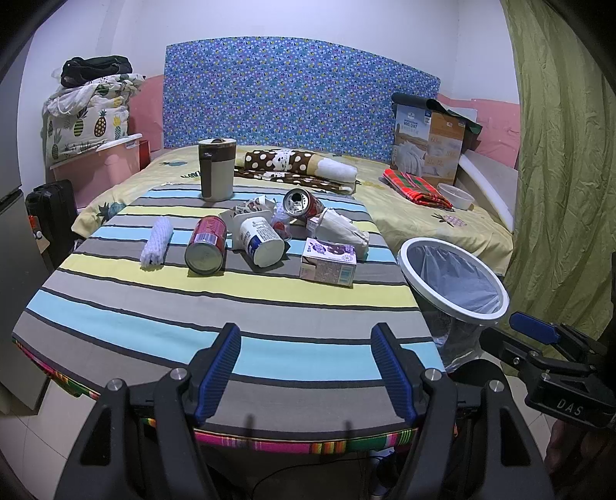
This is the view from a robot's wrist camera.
Where in the image do you see the purple carton, and how far from the camera (in millimetres)?
x=328, y=262, 292 millimeters
how far away is the surface at x=431, y=390 from the camera in this shot
Reply in plain English.
64 millimeters from the camera.
striped desk visible?
Yes.
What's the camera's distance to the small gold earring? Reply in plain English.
The camera can't see the small gold earring from here.
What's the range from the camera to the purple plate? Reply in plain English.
I can't find the purple plate in this picture.
